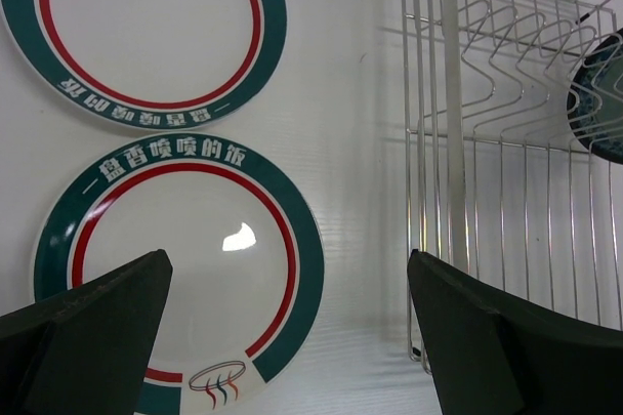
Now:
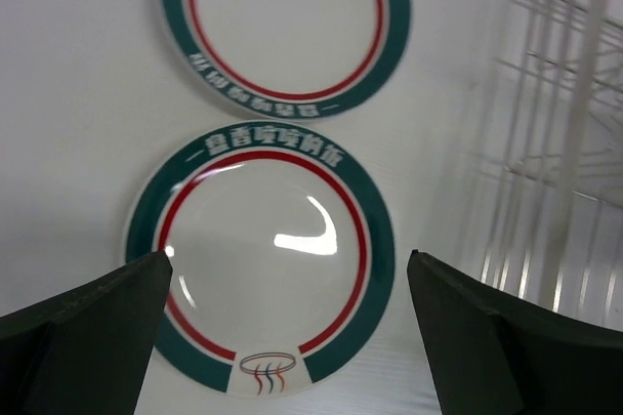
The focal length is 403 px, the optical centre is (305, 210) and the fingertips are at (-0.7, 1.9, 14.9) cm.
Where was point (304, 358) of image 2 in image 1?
[253, 360]
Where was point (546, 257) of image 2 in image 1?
[451, 205]
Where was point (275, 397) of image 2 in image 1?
[231, 406]
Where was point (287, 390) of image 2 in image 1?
[242, 397]
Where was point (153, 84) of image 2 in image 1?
[27, 121]
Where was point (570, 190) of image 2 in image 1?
[460, 140]
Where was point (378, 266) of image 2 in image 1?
[306, 252]
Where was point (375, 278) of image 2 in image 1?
[305, 263]
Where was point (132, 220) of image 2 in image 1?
[35, 265]
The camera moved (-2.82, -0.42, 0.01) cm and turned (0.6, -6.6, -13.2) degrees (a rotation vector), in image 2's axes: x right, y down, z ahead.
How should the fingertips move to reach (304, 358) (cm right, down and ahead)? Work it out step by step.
In image 1: (253, 360)
Lens distortion: small
Corrected for the turn = (253, 360) rotated by (-0.6, 6.6, 13.2) degrees = (266, 352)
Disparity in x = 266 − 304 = -38 px
Pixels from centre = 266 − 305 = -39 px
Depth = (focal length × move right − pixels from centre × move ahead) ÷ disparity = (403 × (-2.82) − (-39) × 0.01) ÷ (-38) = (-1136.46 − (-0.39)) ÷ (-38) = -1136.07 ÷ (-38) = 29.9 cm
Right of the camera = (x − centre x) × depth ÷ focal length = (304 − 305) × 29.9 ÷ 403 = -0.1 cm
Down from the camera = (y − centre y) × depth ÷ focal length = (358 − 210) × 29.9 ÷ 403 = 11.0 cm
Offset = (right, down, depth) − fingertips = (-0.1, 11.0, 29.9) − (-0.7, 1.9, 14.9) = (0.6, 9.1, 15.0) cm
Between the fingers? no
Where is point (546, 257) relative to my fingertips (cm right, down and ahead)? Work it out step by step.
In image 1: (451, 205)
Lens distortion: small
Corrected for the turn = (451, 205) rotated by (-0.6, 6.6, 13.2) degrees = (502, 250)
Disparity in x = 502 − 546 = -44 px
Pixels from centre = 502 − 305 = 197 px
Depth = (focal length × move right − pixels from centre × move ahead) ÷ disparity = (403 × (-2.82) − 197 × 0.01) ÷ (-44) = (-1136.46 − 1.97) ÷ (-44) = -1138.43 ÷ (-44) = 25.9 cm
Right of the camera ≈ 15.7 cm
Down from the camera ≈ 3.1 cm
Offset = (right, down, depth) − fingertips = (15.7, 3.1, 25.9) − (-0.7, 1.9, 14.9) = (16.4, 1.2, 11.0) cm
Between the fingers? no
